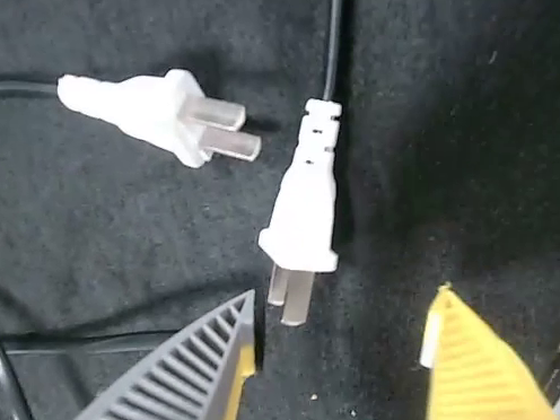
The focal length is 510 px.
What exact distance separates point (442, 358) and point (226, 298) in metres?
0.071

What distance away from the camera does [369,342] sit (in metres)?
0.146

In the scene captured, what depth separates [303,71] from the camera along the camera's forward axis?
126mm

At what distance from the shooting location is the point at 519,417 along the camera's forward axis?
3.27 inches

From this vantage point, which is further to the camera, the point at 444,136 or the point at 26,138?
the point at 26,138

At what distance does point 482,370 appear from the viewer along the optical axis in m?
0.096

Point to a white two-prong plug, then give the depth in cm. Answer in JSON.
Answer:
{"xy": [305, 204], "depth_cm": 12.5}

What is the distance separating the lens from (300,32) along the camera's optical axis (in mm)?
124

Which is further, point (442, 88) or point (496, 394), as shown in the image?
point (442, 88)

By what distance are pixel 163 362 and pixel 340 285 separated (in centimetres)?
5.9

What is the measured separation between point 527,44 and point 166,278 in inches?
4.48

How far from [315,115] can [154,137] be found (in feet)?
0.131

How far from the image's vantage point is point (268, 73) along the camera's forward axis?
0.422ft

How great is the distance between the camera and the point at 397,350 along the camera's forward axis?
0.145 meters

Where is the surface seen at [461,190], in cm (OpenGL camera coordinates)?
(4.5, 0.5, -12.7)

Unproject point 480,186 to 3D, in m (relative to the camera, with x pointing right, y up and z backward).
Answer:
(0.049, 0.006, -0.125)

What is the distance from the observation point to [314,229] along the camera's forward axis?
126mm

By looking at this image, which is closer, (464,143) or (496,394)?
(496,394)
